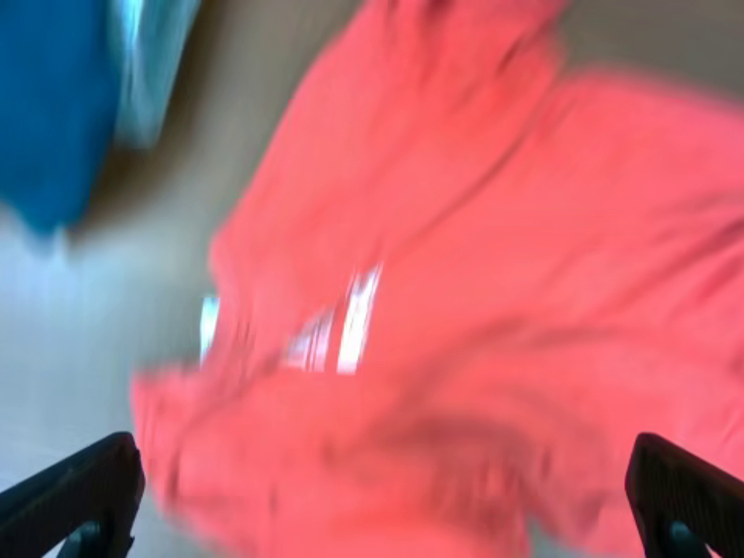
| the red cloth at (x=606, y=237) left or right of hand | right |
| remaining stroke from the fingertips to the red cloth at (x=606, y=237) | 0.324 m |
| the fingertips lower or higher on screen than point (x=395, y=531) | higher |
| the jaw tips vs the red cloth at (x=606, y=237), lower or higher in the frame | lower |
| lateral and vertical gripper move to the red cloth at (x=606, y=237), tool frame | 0.184 m to the right; 0.081 m down |
